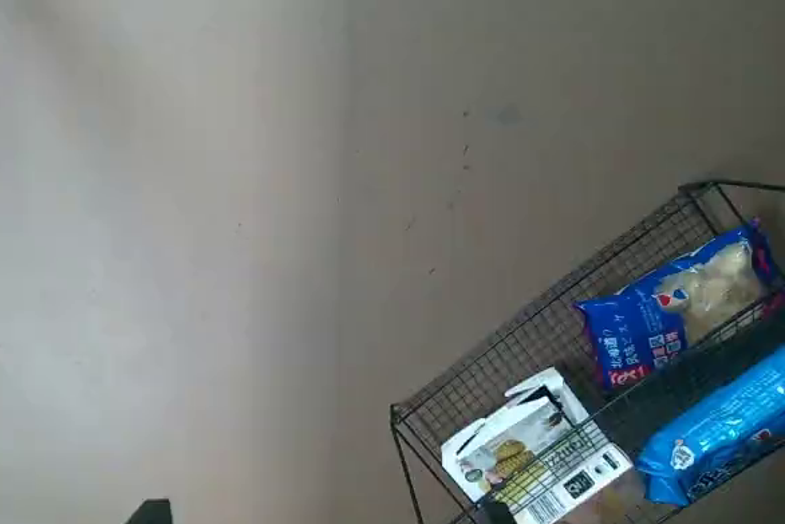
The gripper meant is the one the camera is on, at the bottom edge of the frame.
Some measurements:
### How far ahead, along the approach direction, is the tan-and-white box located at 533,454 from the gripper fingers?
0.378 m

### State the lateral offset of the tan-and-white box located at 533,454 with respect to the gripper tips.
right: 0.192 m

